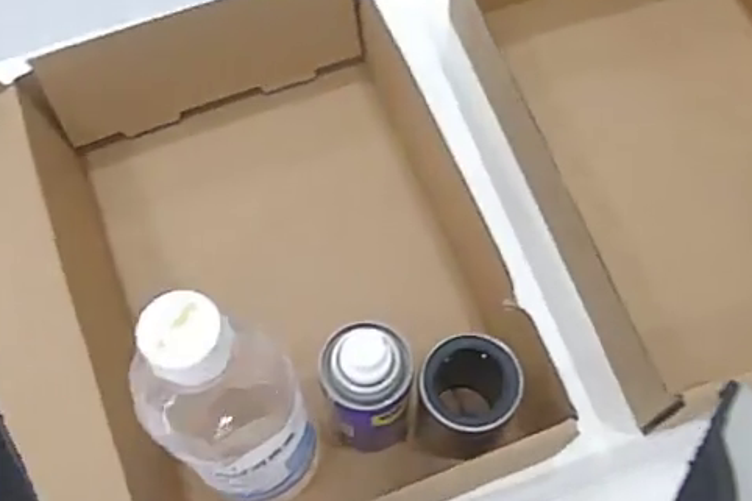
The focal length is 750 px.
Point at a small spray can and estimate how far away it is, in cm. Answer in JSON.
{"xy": [367, 362], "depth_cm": 32.6}
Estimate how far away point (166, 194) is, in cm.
48.0
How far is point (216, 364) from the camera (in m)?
0.26
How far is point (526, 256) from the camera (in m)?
0.47
